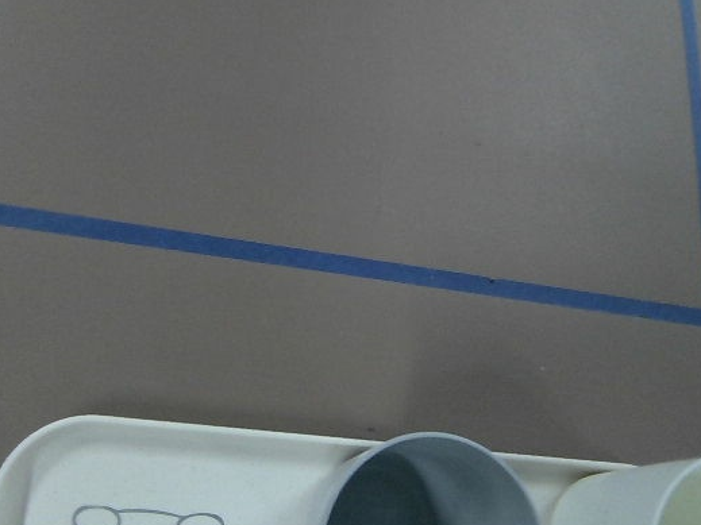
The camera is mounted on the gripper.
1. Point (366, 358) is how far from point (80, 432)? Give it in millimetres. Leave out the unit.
128
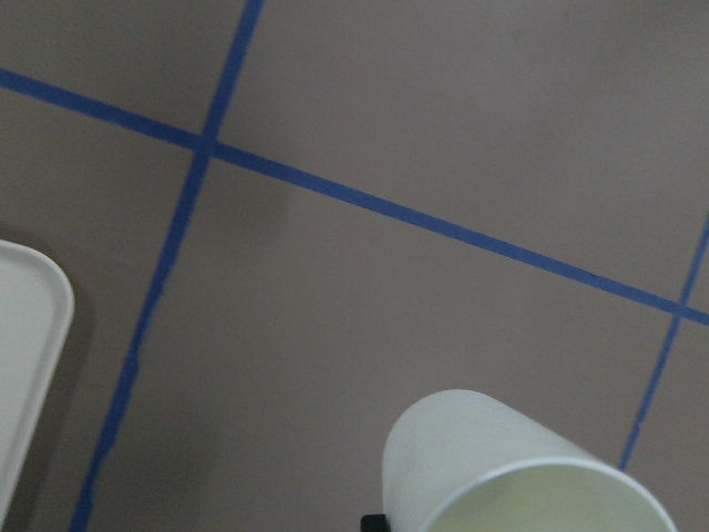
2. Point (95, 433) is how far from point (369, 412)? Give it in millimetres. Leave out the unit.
176
